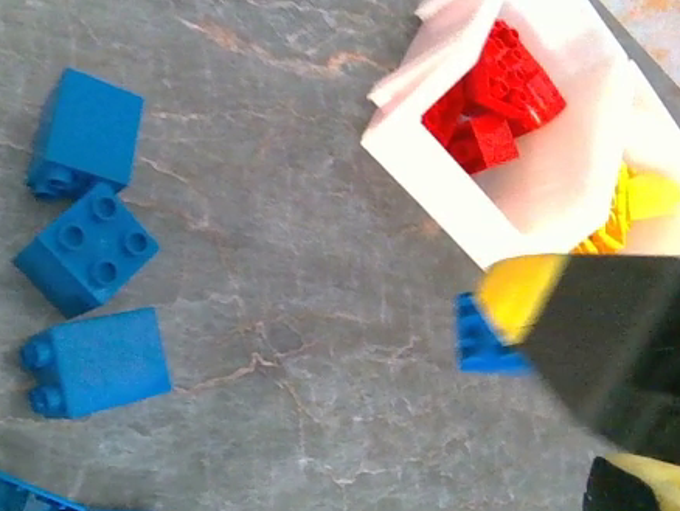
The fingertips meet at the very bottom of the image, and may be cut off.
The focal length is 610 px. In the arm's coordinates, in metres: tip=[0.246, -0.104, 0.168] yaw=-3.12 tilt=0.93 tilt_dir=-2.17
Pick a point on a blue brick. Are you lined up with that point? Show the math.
Blue brick: pixel (84, 257)
Where the gripper would land, going straight down: (17, 455)
Error right in the image ≈ 0.005 m
Error up in the image ≈ 0.066 m
Image right, in the arm's axes = (cos(yaw), sin(yaw)) = (cos(-3.12), sin(-3.12)) = (-1.000, -0.022)
Image up, in the arm's axes = (-sin(yaw), cos(yaw)) = (0.022, -1.000)
Move = error right · image right + error up · image up = 0.005 · (-1.000, -0.022) + 0.066 · (0.022, -1.000) = (-0.004, -0.066) m
Goal = tip + move = (0.246, -0.104) + (-0.004, -0.066) = (0.242, -0.170) m
Length of the move = √((-0.004)² + (-0.066)²) = 0.066 m
Lined up (within 0.02 m)? 0.066 ≥ 0.02, so no
